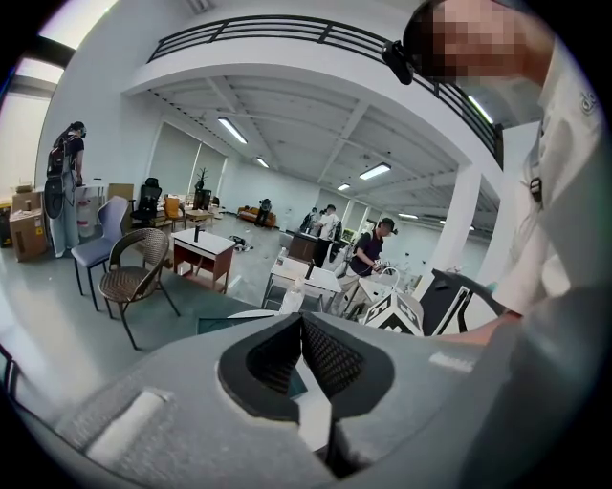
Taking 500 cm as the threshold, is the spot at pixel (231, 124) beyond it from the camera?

No.

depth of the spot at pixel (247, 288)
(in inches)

82 in.

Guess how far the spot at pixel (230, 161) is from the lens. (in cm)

467 cm.

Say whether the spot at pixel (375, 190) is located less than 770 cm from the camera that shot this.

Yes.

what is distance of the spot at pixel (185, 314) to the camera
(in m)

0.96 m.

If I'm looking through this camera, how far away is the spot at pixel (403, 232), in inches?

184 in.

